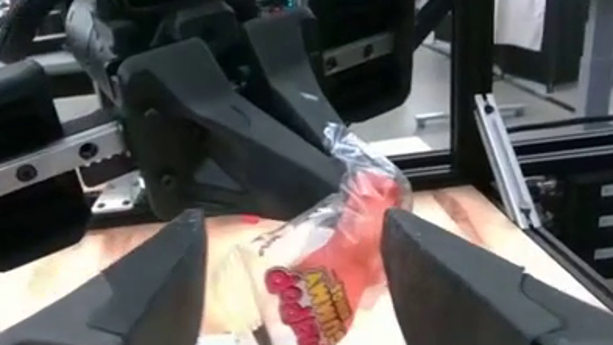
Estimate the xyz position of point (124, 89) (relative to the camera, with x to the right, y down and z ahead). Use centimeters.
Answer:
(-5.5, -2.5, 14.6)

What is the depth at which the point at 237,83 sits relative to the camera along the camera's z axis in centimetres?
17.2

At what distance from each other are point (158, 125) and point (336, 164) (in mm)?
59

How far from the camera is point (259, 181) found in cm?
14.4

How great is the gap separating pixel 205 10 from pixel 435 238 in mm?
124

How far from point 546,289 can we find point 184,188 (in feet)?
0.39

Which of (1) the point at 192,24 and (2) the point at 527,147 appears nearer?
(1) the point at 192,24

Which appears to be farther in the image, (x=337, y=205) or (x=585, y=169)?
(x=585, y=169)

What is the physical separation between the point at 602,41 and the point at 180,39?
2380mm

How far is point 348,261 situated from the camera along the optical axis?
0.12 metres

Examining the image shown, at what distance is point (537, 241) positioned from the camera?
49.2 cm

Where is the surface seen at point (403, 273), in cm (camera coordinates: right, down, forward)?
(1.8, 1.9, 9.8)

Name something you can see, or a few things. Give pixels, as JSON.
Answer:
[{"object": "small clear candy bag", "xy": [323, 266]}]

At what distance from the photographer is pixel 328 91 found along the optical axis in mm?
223

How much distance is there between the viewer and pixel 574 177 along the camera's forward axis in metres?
0.62

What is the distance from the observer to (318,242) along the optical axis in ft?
0.39

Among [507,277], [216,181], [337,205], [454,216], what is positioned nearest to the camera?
[507,277]

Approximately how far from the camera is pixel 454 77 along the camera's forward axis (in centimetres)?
56.9
